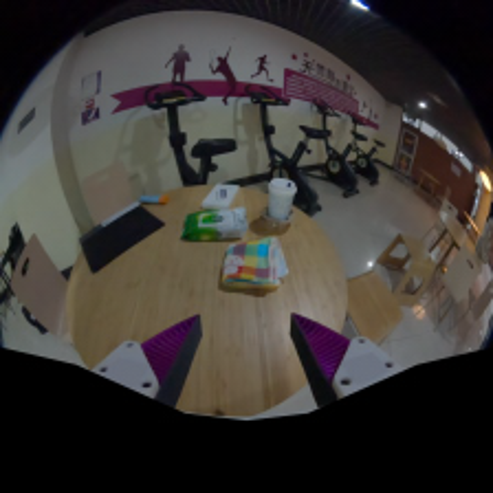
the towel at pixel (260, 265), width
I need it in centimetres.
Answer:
Somewhere near 15.2 cm.
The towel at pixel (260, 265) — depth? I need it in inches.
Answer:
Looks like 18.4 in.
